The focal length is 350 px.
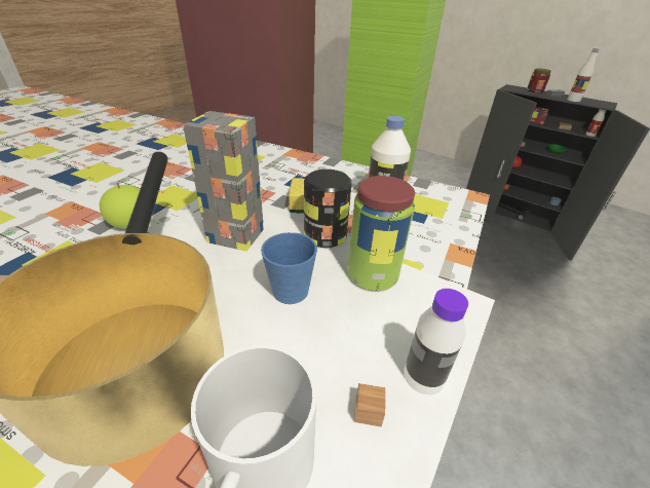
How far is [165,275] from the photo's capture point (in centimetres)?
43.1

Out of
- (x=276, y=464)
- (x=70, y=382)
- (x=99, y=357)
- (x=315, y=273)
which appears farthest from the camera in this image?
(x=315, y=273)

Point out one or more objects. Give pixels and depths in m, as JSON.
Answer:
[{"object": "box", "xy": [226, 177], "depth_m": 0.489}, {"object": "bottle", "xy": [436, 342], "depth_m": 0.328}, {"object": "pot", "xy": [104, 335], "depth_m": 0.418}, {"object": "jar", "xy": [380, 231], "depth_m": 0.434}]

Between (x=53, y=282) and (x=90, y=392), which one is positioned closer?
(x=90, y=392)

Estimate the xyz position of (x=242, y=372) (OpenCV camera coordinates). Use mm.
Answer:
(-71, 111, 303)

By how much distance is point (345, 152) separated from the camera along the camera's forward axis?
1588mm

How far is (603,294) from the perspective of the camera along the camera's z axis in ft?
5.46

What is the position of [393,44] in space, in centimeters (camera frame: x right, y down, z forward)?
(25.0, -72.3, 127.0)

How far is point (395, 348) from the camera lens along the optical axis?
423 millimetres

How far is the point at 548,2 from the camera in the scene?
210.7 centimetres

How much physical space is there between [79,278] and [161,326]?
0.344ft

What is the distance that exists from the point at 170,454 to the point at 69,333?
200 millimetres

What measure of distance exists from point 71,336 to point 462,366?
0.46 meters

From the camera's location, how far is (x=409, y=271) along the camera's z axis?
538 millimetres

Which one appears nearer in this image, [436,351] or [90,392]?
[90,392]

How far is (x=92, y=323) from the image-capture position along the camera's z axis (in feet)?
1.41

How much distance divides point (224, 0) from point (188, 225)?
1167mm

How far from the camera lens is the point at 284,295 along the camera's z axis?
461mm
